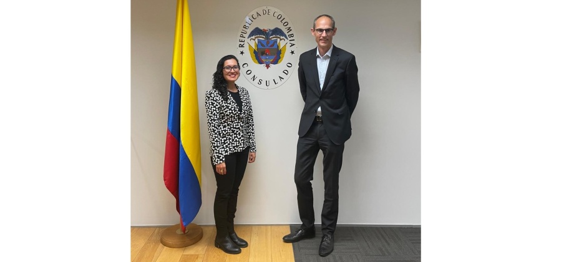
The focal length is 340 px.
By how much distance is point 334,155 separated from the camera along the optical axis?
2.52m

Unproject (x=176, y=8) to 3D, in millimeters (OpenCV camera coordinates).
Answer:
(-798, -889, 2488)

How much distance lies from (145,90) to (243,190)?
1.15 metres

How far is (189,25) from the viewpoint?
2465 mm

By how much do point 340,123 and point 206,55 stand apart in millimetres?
1218

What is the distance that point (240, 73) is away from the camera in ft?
9.33

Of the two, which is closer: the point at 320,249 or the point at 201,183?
the point at 320,249

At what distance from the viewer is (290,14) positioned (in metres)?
2.82

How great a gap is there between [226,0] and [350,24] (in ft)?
3.39

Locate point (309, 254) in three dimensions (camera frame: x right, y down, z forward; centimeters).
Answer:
(16, 87, 242)

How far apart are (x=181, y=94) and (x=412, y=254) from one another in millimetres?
1970

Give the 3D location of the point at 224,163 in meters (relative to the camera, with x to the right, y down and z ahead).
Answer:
(-0.44, 0.22, 2.40)

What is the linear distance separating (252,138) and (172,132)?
1.94 feet

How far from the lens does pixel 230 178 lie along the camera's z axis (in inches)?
97.0

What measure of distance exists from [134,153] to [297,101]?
1.41m

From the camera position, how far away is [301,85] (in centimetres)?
266

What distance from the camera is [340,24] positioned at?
9.25 ft

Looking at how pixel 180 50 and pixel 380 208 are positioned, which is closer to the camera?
pixel 180 50

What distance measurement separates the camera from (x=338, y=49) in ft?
8.38

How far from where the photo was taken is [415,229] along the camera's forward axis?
2887mm

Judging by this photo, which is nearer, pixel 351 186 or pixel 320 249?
pixel 320 249
